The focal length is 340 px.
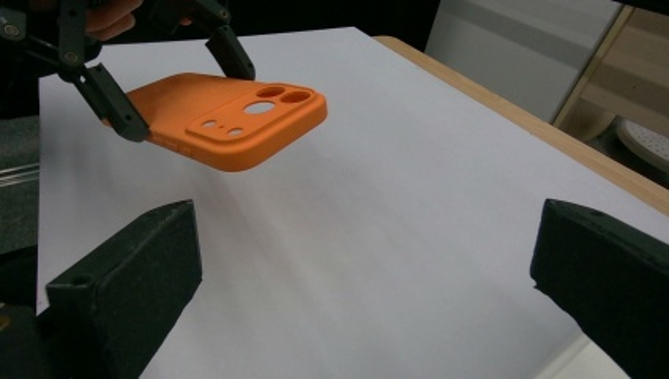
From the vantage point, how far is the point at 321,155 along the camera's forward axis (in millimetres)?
345

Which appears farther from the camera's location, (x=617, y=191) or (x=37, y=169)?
(x=37, y=169)

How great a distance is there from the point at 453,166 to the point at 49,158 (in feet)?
1.248

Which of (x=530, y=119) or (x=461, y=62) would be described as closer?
(x=530, y=119)

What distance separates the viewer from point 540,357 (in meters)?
0.211

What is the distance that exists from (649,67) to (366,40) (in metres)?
1.083

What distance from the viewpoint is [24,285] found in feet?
1.064

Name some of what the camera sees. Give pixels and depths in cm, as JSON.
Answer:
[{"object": "case", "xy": [229, 119], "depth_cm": 17.3}]

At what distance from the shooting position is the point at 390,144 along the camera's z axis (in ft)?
1.224

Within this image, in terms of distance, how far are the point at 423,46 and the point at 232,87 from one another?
1.648m

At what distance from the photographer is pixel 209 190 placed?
0.956 feet

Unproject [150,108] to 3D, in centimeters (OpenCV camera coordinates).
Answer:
(-11.0, -4.9, 20.5)

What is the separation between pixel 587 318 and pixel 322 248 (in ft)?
0.637

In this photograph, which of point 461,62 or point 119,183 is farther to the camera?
point 461,62

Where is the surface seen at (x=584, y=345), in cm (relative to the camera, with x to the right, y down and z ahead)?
(16.3, 10.0, 21.9)

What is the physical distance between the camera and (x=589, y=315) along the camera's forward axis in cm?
7.6

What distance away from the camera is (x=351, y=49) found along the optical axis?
575mm

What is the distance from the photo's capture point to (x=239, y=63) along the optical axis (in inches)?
9.01
